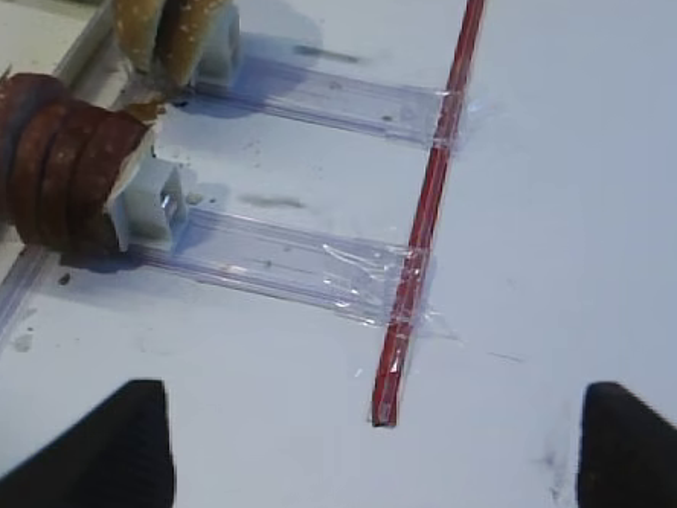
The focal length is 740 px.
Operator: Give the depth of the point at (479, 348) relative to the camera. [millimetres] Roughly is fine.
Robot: Somewhere near 318 mm.
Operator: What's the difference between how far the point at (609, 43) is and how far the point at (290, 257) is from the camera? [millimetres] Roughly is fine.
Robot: Around 91 mm, I think.
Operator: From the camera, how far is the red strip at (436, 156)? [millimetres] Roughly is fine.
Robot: 381 mm or so.
